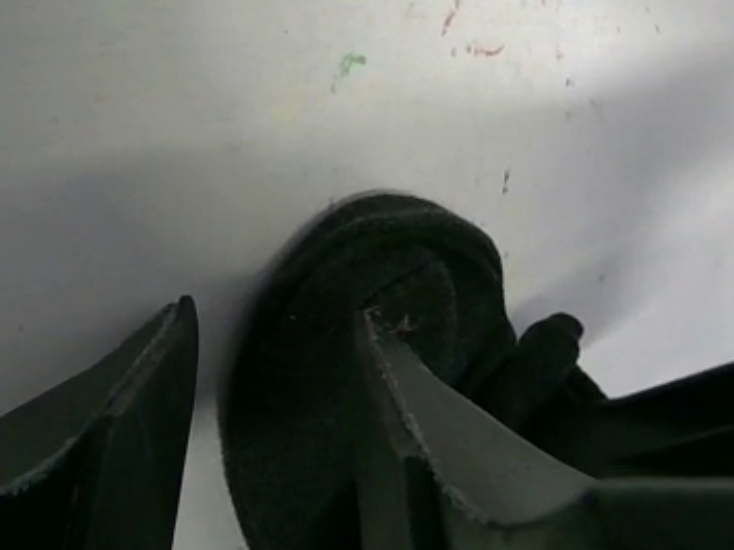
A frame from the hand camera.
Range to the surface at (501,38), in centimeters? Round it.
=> 19
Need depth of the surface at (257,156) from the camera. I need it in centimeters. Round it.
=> 15
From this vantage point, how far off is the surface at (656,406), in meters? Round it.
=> 0.21
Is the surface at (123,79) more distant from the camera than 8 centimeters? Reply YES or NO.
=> YES
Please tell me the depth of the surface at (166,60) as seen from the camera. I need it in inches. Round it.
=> 5
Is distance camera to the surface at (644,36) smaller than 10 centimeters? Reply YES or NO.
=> NO
